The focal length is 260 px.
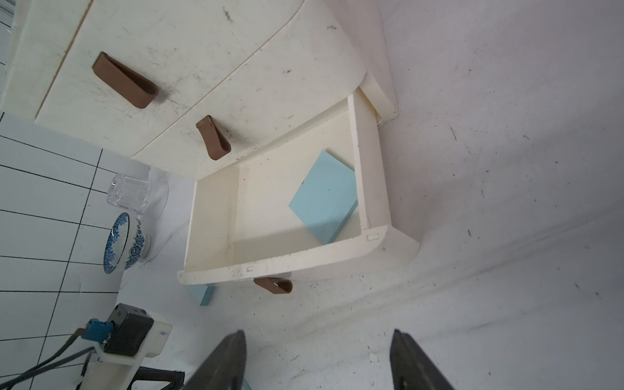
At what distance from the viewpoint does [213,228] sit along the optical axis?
0.34m

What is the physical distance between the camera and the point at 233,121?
9.34 inches

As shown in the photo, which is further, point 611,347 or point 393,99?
point 393,99

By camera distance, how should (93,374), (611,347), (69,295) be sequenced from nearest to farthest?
1. (611,347)
2. (93,374)
3. (69,295)

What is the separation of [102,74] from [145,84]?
26 mm

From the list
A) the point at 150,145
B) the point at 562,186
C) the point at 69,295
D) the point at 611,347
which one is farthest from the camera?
the point at 69,295

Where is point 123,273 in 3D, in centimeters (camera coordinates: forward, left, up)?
(65.8, 48.5, -18.9)

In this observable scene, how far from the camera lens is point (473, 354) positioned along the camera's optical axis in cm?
18.0

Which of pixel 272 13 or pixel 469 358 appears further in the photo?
pixel 469 358

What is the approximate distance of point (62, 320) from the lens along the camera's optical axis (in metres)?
0.57

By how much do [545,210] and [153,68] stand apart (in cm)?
29.4

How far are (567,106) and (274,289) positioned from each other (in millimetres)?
280

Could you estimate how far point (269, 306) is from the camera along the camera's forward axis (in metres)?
0.31

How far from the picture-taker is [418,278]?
216mm

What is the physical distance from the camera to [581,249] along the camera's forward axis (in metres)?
0.16

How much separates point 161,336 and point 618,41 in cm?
43.5

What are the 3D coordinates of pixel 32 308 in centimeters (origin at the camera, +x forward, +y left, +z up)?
(54.0, 58.9, -22.3)

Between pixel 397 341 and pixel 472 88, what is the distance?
0.767 ft

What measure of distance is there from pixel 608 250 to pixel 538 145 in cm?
7.8

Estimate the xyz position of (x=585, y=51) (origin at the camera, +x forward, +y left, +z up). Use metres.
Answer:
(0.191, -0.206, 0.100)

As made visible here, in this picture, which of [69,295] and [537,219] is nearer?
[537,219]

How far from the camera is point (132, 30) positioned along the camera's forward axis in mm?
161

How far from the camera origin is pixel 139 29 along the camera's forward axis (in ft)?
0.53
